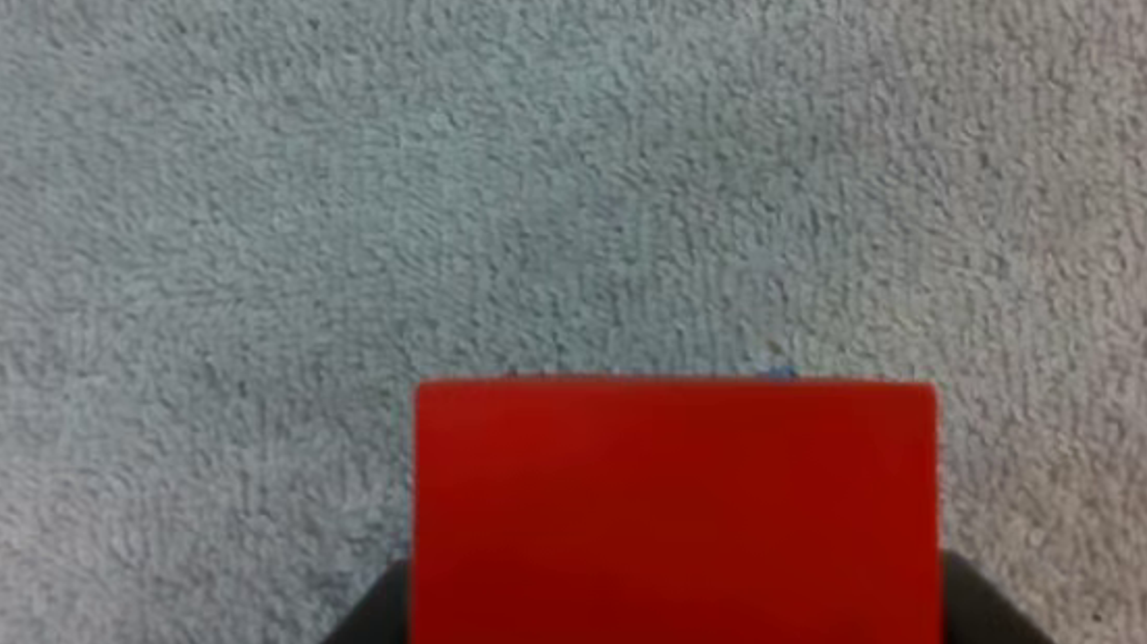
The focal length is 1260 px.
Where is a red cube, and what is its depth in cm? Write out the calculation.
Position in the image: (674, 566)
Opposite edges: (412, 571), (940, 571)
Size in pixels = 940 − 412 = 528 px
Physical size ≈ 3.8 cm
Distance = focal length × physical size / size in pixels = 1260 × 3.8 / 528 = 9.1 cm
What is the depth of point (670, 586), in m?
0.09
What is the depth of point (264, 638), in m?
0.17
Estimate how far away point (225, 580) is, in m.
0.17
